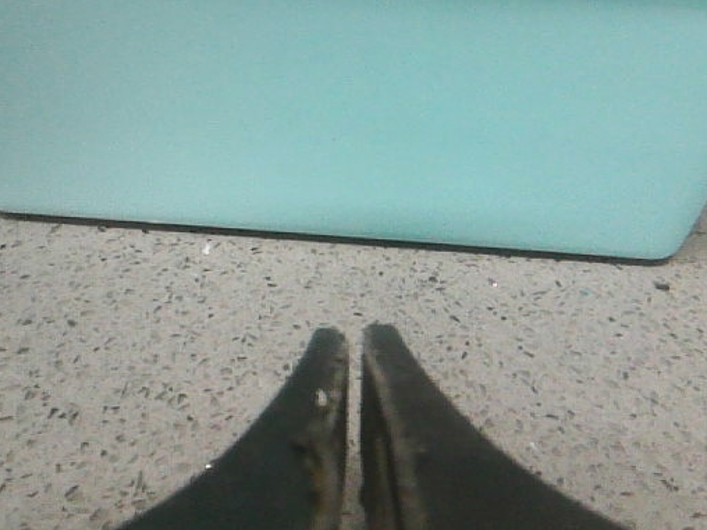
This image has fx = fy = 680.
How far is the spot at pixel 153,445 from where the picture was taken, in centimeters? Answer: 15.9 centimeters or so.
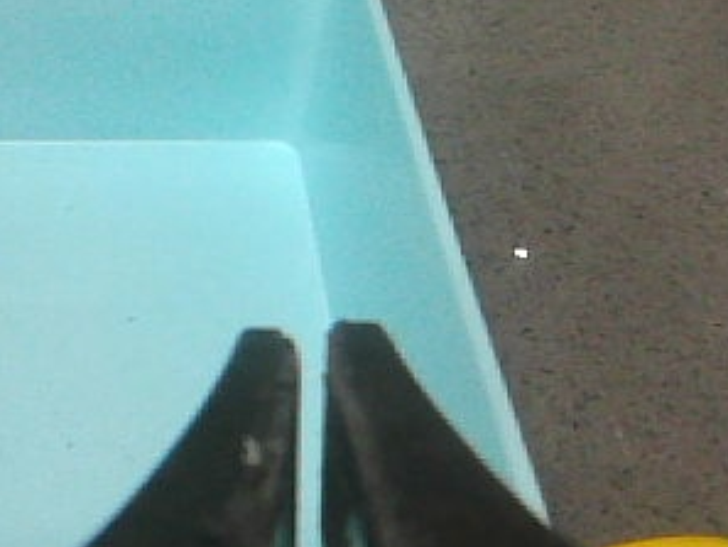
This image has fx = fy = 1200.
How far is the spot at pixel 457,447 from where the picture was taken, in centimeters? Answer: 9.0 centimeters or so.
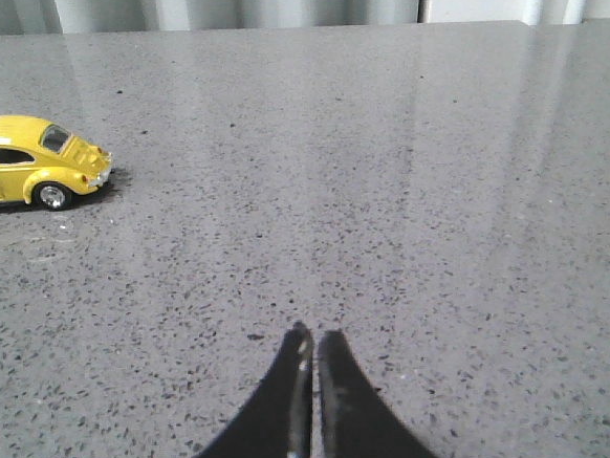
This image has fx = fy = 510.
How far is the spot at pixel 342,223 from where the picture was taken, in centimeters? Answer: 25.7 centimeters or so.
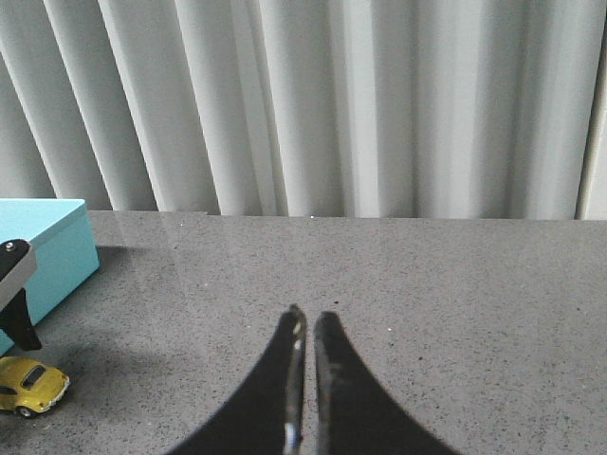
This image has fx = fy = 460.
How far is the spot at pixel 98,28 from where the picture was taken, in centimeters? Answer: 69.6 centimeters or so.
